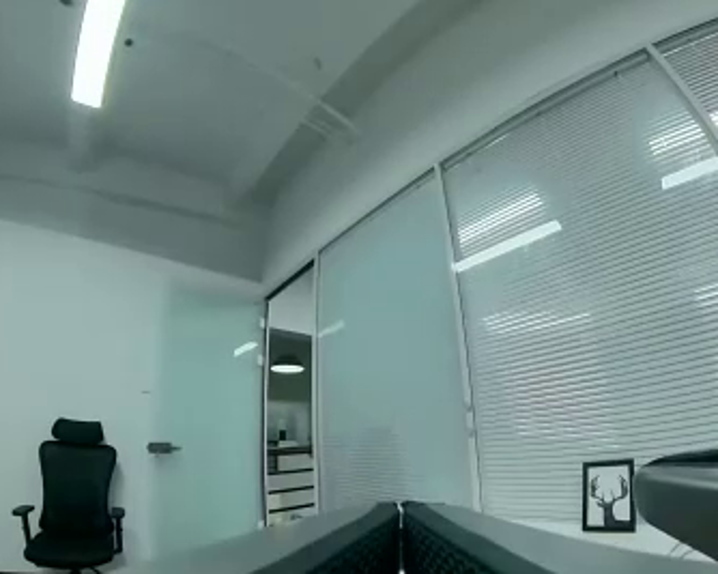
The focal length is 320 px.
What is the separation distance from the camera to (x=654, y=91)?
0.820 meters

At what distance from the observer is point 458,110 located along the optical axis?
5.107ft

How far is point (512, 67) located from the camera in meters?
1.341

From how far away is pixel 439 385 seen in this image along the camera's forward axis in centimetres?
126.3

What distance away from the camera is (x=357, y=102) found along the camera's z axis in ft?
7.906

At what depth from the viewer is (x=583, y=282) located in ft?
3.010

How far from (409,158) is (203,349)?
6.899 feet

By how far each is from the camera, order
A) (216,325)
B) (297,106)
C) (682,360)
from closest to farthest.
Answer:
(682,360), (297,106), (216,325)

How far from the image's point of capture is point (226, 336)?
8.777 ft

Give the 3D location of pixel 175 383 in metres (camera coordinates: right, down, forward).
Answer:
(-1.438, 0.705, 2.294)

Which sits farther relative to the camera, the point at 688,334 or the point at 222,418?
the point at 222,418

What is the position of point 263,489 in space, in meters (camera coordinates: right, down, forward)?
(-0.847, 1.670, 2.376)

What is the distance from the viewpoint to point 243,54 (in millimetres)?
1917

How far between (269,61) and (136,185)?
1610 millimetres

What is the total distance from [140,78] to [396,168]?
203.0 centimetres

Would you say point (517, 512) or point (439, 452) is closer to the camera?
point (517, 512)

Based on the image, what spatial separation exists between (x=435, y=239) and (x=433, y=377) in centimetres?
63.3

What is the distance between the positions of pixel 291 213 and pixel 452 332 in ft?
6.795

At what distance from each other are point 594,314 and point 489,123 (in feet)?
3.162

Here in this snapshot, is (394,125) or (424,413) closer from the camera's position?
(424,413)

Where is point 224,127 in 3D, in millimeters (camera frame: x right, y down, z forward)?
(-1128, -1348, 2589)

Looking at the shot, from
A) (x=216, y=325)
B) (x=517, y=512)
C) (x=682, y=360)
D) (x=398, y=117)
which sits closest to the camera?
(x=682, y=360)

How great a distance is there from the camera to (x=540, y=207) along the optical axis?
3.640 feet
